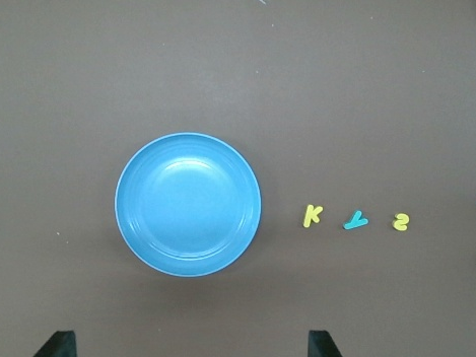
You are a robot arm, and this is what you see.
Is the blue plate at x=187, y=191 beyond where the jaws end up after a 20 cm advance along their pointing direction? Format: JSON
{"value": true}
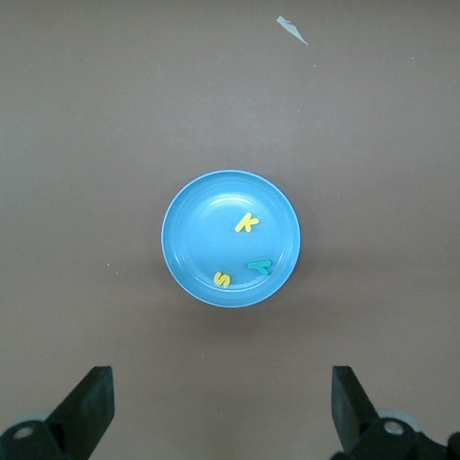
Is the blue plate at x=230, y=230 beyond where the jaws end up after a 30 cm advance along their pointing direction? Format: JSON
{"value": true}
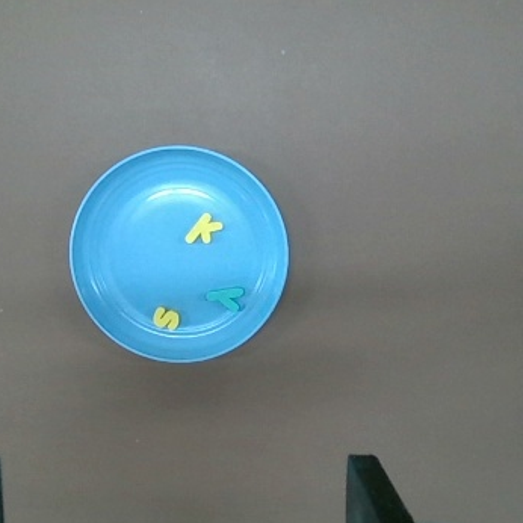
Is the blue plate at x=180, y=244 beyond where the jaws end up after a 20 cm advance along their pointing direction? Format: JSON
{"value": true}
